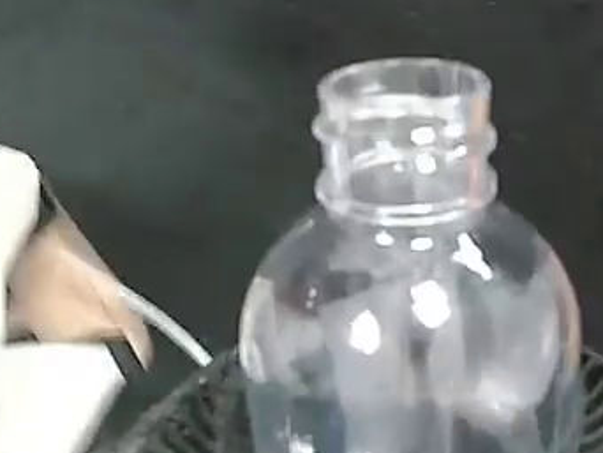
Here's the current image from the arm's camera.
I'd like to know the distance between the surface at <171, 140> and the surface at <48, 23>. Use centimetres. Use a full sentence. The surface at <48, 23> lies at a distance from the surface at <171, 140> of about 5.3 cm.
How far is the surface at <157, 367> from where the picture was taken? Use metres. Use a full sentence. The camera sees the surface at <157, 367> at a depth of 0.252 m.
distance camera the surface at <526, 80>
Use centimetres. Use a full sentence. The range from the camera to the surface at <526, 80> is 24.1 cm.
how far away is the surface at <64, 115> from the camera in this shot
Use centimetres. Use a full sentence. From the lens, the surface at <64, 115> is about 26.1 cm away.
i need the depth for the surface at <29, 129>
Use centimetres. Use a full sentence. The surface at <29, 129> is at a depth of 26.2 cm.
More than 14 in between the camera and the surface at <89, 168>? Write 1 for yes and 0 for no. 0
